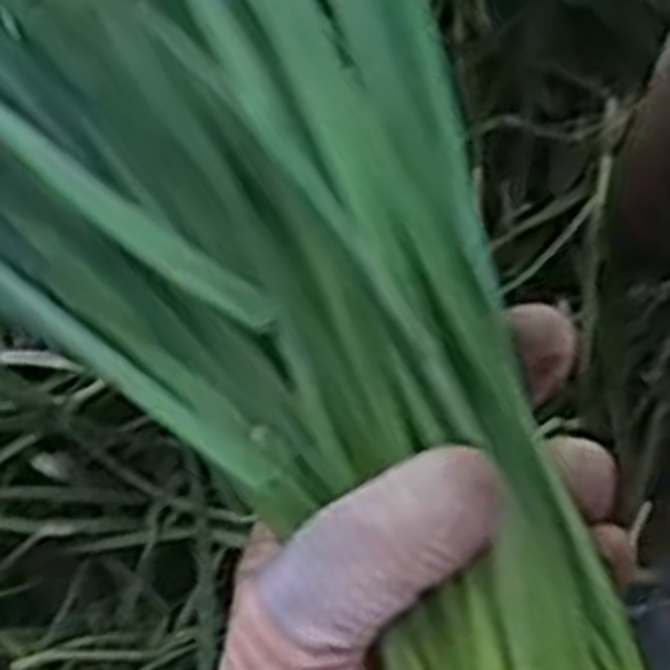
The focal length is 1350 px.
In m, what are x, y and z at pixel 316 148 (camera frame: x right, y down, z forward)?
(-0.004, -0.043, 0.320)

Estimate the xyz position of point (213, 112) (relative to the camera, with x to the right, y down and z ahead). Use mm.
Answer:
(-28, -51, 320)

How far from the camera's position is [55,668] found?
29.42 inches

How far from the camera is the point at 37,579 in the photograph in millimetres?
765

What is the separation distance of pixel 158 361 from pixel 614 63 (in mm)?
577

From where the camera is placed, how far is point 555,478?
29.6cm

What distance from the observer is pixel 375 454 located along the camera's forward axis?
29.7 cm

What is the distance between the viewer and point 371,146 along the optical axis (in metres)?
0.320

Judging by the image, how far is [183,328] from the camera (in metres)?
0.322

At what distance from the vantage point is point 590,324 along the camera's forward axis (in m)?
0.827

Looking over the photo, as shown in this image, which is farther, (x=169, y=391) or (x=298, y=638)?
(x=169, y=391)

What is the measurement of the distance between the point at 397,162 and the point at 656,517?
0.558 m

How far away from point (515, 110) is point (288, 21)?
488 millimetres

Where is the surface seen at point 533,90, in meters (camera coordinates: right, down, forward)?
(0.115, -0.141, 0.809)

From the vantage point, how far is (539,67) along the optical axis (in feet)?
2.635

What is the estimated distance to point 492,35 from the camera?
781mm

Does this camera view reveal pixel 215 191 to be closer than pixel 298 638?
No

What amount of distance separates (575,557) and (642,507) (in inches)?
21.24

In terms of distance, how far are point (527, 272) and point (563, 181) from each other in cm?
6.0
